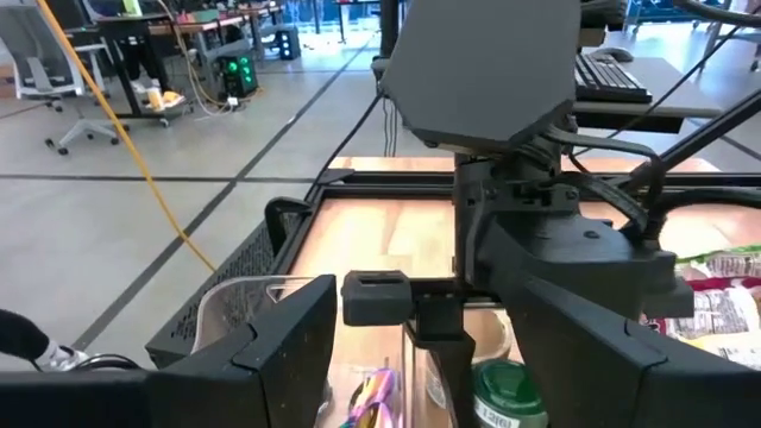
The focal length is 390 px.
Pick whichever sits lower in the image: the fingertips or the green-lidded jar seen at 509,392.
the green-lidded jar seen at 509,392
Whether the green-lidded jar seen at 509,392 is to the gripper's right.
yes
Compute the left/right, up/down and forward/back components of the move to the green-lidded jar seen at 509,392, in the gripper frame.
right by 5.6 cm, down by 10.0 cm and forward by 6.1 cm
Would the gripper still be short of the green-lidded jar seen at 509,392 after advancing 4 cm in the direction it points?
yes
